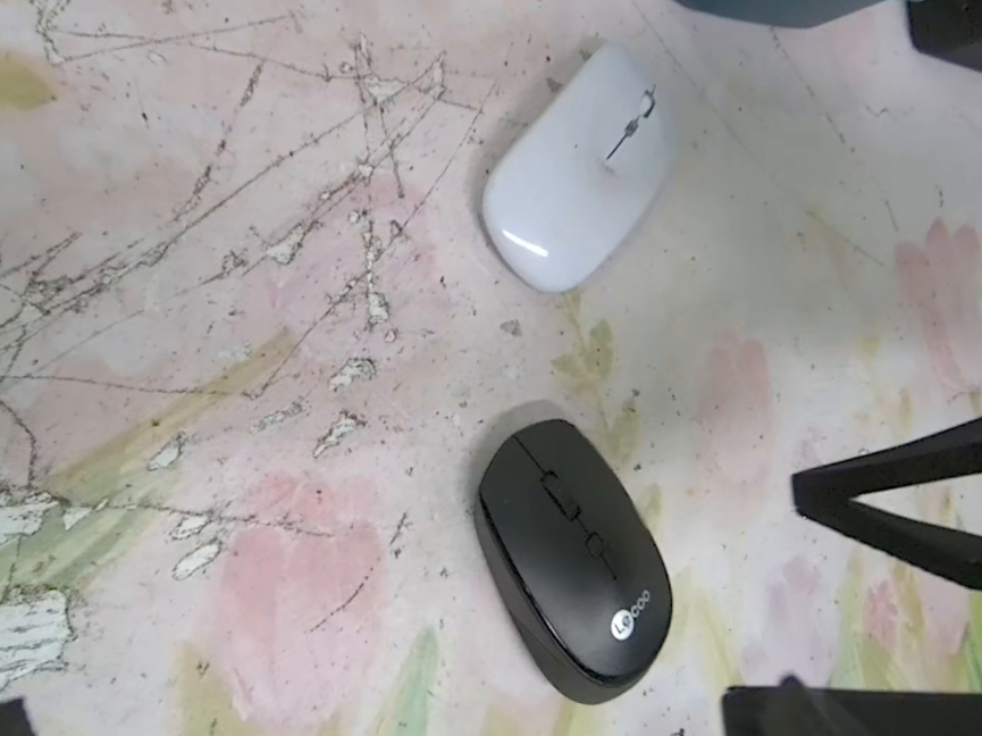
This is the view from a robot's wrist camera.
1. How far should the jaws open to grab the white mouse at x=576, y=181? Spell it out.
six centimetres
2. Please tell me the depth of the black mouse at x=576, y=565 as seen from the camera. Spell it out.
twenty-seven centimetres
